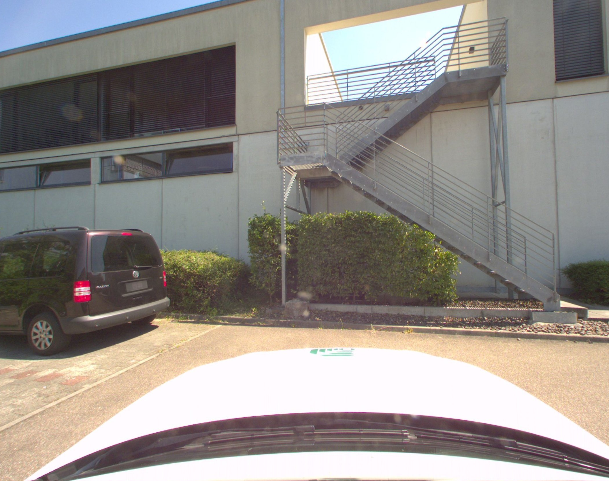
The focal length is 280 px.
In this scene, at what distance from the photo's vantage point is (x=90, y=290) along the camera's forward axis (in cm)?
444

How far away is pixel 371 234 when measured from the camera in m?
5.45

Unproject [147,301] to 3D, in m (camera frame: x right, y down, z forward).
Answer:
(-2.65, 1.04, 5.04)

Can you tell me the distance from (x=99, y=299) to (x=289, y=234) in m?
3.79

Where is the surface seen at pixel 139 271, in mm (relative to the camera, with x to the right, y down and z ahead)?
(-2753, 512, 4982)

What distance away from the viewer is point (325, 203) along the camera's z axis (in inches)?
319

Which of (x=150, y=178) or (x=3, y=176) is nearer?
(x=150, y=178)

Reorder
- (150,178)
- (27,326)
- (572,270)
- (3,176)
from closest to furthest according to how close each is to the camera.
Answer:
1. (27,326)
2. (572,270)
3. (150,178)
4. (3,176)

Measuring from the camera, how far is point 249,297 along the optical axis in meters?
6.96

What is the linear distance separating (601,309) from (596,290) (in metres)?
0.97

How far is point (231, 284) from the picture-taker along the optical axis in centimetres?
663

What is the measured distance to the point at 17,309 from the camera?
181 inches

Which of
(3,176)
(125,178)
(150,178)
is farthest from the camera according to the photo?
(3,176)

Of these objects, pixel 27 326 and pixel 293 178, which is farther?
pixel 293 178

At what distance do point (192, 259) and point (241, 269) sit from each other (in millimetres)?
1197

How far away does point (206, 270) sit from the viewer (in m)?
6.40

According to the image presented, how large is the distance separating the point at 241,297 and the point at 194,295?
1035 mm

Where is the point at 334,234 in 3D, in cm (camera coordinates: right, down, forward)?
(63, -12, 563)

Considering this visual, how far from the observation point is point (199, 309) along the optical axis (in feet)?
20.6

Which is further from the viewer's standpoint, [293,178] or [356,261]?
[293,178]

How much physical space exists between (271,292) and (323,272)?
7.13 feet

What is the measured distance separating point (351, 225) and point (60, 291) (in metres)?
4.67

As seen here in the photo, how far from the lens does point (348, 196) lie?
7912mm
